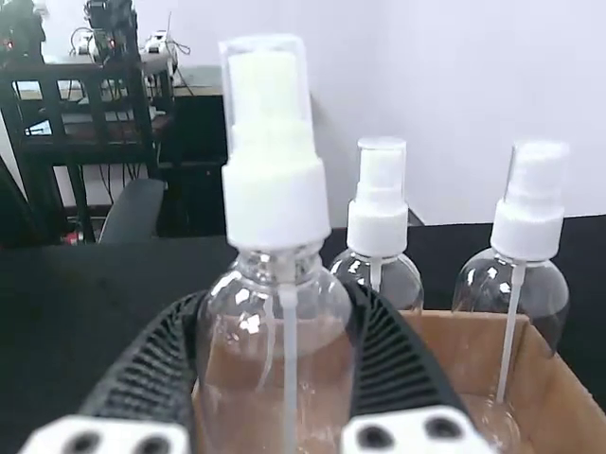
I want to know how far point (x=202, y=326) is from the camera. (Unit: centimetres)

~10.9 centimetres

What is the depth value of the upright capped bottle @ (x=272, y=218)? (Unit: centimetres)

~9.5 centimetres

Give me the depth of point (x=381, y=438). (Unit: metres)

~0.076 metres

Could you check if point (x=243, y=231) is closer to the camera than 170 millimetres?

yep

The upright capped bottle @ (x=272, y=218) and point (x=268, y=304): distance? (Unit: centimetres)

~2.2 centimetres

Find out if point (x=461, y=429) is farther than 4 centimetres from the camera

yep

